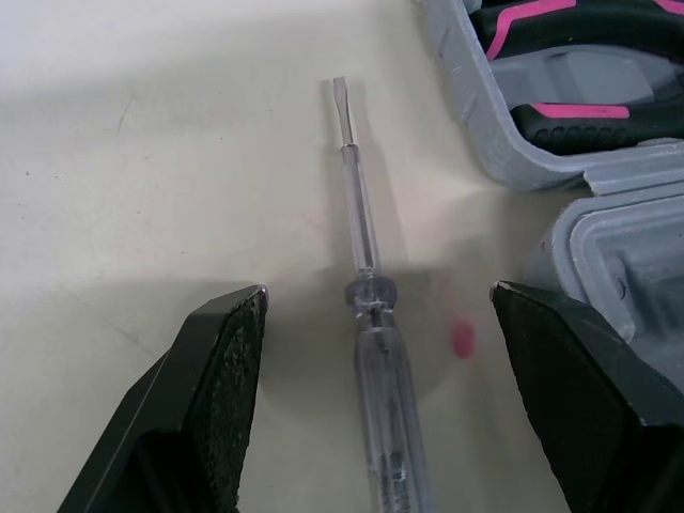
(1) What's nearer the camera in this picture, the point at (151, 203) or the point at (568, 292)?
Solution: Depth-wise, of the point at (151, 203) and the point at (568, 292), the nearer is the point at (568, 292).
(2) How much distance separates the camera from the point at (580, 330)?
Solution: The camera sees the point at (580, 330) at a depth of 6.9 centimeters.
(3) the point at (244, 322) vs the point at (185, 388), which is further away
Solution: From the camera's viewpoint, the farther of the point at (244, 322) and the point at (185, 388) is the point at (244, 322).
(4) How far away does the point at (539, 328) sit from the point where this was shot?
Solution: The distance between the lens and the point at (539, 328) is 7.8 centimeters.
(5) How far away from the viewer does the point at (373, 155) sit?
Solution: The point at (373, 155) has a depth from the camera of 11.9 centimeters.
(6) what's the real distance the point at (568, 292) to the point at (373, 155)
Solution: The straight-line distance between the point at (568, 292) and the point at (373, 155) is 6.2 centimeters.
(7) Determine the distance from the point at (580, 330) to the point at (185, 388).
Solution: The point at (185, 388) lies at a distance from the point at (580, 330) of about 6.4 centimeters.
